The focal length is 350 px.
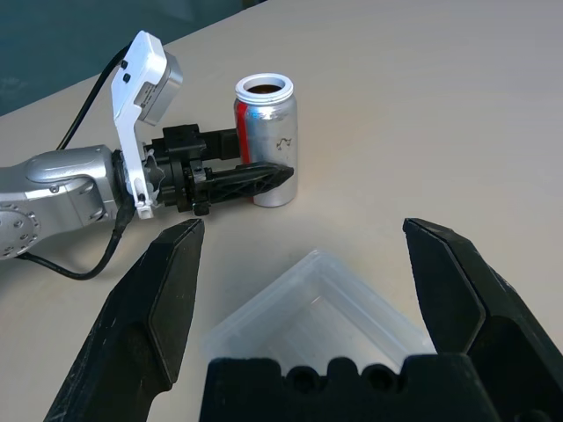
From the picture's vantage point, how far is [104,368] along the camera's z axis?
0.066 m

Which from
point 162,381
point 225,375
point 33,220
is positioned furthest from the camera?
point 33,220

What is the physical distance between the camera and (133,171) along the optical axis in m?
0.251

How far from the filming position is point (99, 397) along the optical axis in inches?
2.50

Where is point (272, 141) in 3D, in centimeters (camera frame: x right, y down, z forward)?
(-0.3, -5.7, 29.0)

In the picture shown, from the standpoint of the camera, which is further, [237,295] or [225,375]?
[237,295]

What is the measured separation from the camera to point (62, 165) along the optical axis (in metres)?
0.254

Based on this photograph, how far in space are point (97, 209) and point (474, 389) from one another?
0.278m

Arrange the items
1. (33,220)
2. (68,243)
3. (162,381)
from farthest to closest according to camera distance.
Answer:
(68,243), (33,220), (162,381)

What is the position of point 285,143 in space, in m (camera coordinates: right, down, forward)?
(0.009, -0.056, 0.295)

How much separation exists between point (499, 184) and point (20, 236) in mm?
405

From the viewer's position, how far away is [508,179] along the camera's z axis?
0.328 m

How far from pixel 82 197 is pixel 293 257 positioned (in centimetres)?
17.6

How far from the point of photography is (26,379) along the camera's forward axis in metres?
0.270

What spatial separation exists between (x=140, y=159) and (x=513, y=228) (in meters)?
0.306

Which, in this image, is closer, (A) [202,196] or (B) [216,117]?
(A) [202,196]

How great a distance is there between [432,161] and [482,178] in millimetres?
51

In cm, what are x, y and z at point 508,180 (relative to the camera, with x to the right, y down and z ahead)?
(22.1, -2.8, 32.7)

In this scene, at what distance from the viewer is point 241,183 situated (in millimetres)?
293

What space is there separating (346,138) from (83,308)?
0.325 m

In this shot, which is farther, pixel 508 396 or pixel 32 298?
pixel 32 298

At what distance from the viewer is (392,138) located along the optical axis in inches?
15.72

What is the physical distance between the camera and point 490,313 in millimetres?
78
